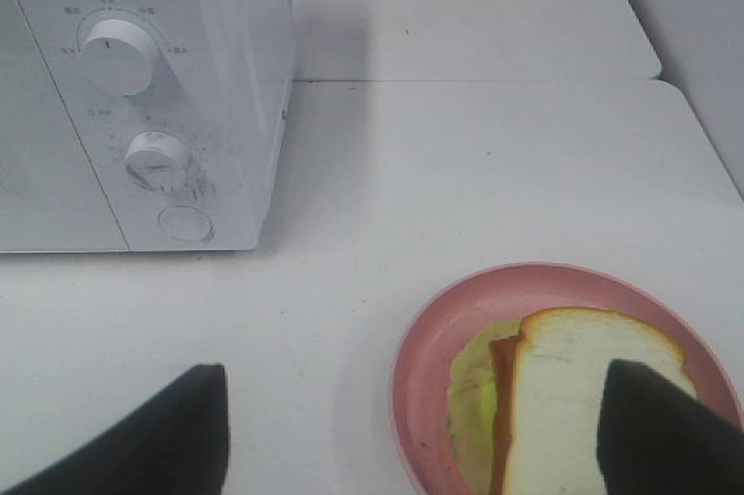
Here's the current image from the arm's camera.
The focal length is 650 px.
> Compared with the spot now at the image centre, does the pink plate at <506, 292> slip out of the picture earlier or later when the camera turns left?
Earlier
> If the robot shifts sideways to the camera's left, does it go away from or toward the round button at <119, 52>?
Toward
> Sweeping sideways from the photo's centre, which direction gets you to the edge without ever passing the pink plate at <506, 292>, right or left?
Left
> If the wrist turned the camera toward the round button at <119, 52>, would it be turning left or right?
Left
